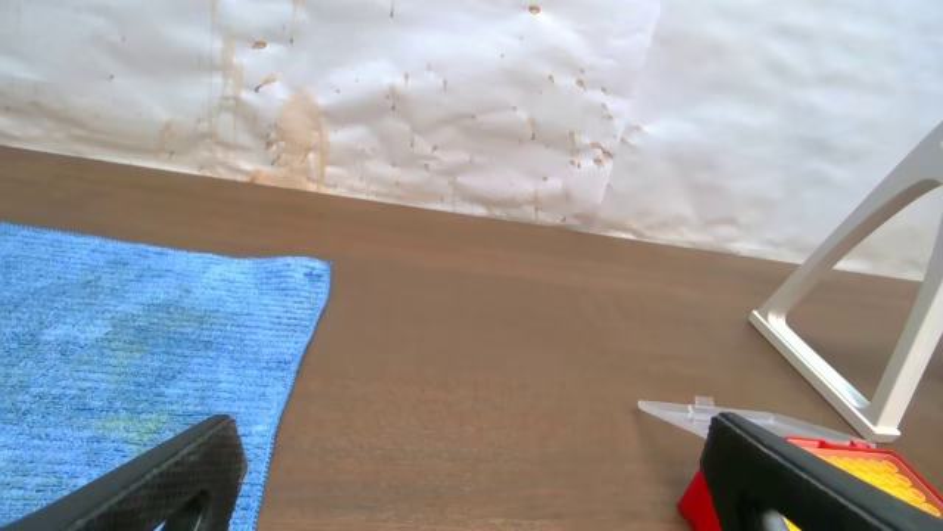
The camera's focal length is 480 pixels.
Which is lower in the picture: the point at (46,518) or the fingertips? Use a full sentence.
The point at (46,518) is lower in the picture.
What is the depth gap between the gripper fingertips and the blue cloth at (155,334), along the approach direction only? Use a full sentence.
The along-axis distance from the fingertips to the blue cloth at (155,334) works out to 19.4 centimetres.
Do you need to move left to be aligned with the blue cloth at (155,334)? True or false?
True
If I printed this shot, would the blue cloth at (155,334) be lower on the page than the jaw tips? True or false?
False.
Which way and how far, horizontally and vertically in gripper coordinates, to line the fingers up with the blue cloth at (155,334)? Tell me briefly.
It's 23.0 centimetres to the left and 11.8 centimetres down.
